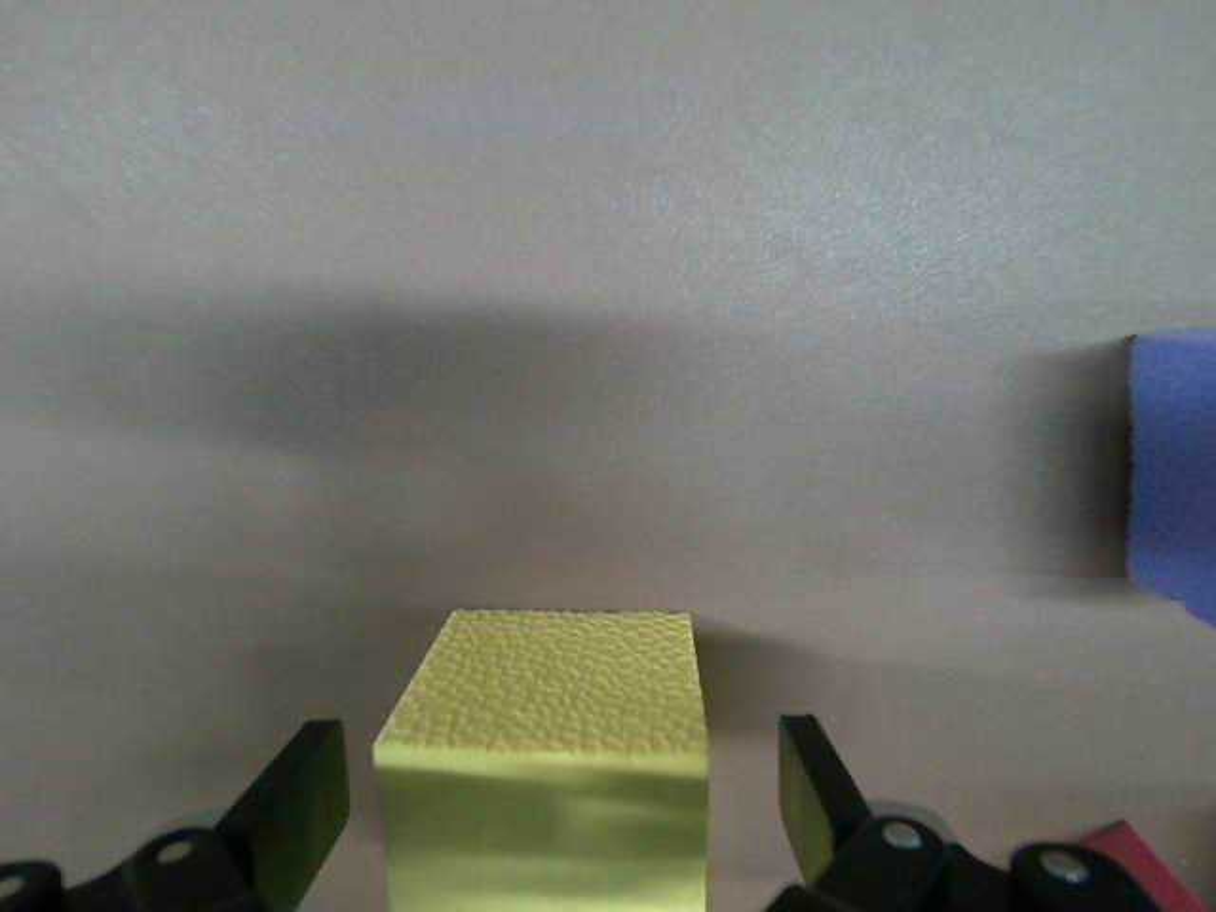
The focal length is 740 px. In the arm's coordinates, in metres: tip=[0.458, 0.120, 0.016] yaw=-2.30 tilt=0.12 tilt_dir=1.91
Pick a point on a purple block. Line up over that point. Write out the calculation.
Purple block: at (1171, 531)
Going straight down, the gripper lands at: (563, 726)
Gap right in the picture ≈ 0.131 m
Gap up in the picture ≈ 0.042 m
Picture right, in the arm's axes = (cos(yaw), sin(yaw)) = (cos(-2.30), sin(-2.30)) = (-0.666, -0.746)
Picture up, in the arm's axes = (-sin(yaw), cos(yaw)) = (0.746, -0.666)
Move = gap right · picture right + gap up · picture up = 0.131 · (-0.666, -0.746) + 0.042 · (0.746, -0.666) = (-0.056, -0.126) m
Target = tip + move = (0.458, 0.120) + (-0.056, -0.126) = (0.402, -0.006) m
Length of the move = √((-0.056)² + (-0.126)²) = 0.138 m
Lined up already (within 0.02 m)? 0.138 ≥ 0.02, so no
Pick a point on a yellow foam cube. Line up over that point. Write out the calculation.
Yellow foam cube: at (542, 755)
Going straight down, the gripper lands at: (563, 726)
Gap right in the picture ≈ 0.001 m
Gap up in the picture ≈ 0.017 m (as if seen from straight overhead; perspective puts the point's pixel below the landing spot)
Picture right, in the arm's axes = (cos(yaw), sin(yaw)) = (cos(-2.30), sin(-2.30)) = (-0.666, -0.746)
Picture up, in the arm's axes = (-sin(yaw), cos(yaw)) = (0.746, -0.666)
Move = gap right · picture right + gap up · picture up = 0.001 · (-0.666, -0.746) + 0.017 · (0.746, -0.666) = (0.012, -0.012) m
Target = tip + move = (0.458, 0.120) + (0.012, -0.012) = (0.470, 0.108) m
Length of the move = √(0.012² + (-0.012)²) = 0.017 m
Lined up already (within 0.02 m)? 0.017 < 0.02, so yes
